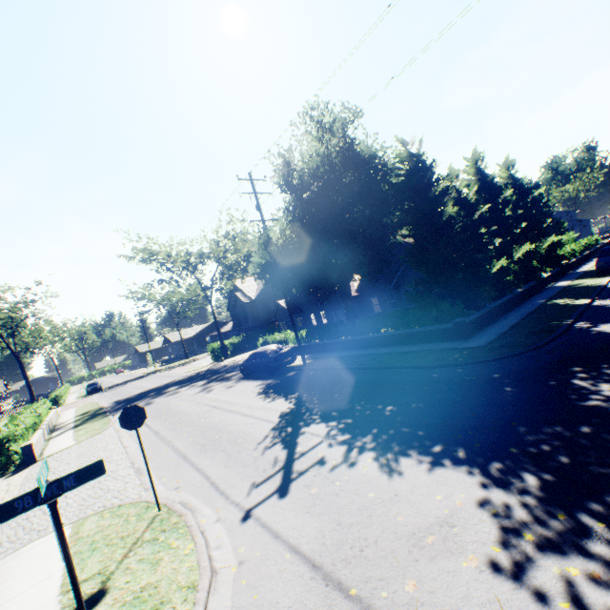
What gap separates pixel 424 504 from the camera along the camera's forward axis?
4.63 meters

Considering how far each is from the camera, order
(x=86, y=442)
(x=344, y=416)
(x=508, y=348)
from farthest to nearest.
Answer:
(x=86, y=442) > (x=508, y=348) > (x=344, y=416)

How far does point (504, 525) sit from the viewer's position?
3887 millimetres

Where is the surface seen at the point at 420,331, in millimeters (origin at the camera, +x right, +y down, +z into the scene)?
(5743, 1300, 15125)

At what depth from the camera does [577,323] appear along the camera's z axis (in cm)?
1145

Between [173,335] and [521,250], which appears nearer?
[521,250]

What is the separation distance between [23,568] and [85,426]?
16101mm

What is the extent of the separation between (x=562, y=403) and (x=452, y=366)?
4345 millimetres

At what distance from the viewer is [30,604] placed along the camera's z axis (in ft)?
15.9

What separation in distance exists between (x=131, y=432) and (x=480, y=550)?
15.4 meters

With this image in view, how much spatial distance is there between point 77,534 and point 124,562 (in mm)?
2334

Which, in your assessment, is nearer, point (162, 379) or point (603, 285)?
point (603, 285)

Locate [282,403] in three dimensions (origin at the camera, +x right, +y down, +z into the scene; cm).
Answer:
(-89, 391, 1210)

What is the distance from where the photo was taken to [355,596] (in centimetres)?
354

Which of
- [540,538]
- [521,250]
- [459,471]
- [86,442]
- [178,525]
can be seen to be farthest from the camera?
[521,250]

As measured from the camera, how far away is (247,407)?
13.0m

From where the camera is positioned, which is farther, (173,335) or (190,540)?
(173,335)

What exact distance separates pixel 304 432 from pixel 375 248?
42.4 feet

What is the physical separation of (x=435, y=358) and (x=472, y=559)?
349 inches

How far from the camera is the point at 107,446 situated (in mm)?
13195

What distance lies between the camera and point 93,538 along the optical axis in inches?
243

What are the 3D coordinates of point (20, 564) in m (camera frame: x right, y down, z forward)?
(-5.63, 5.14, 6.04)

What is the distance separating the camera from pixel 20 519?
27.3 feet
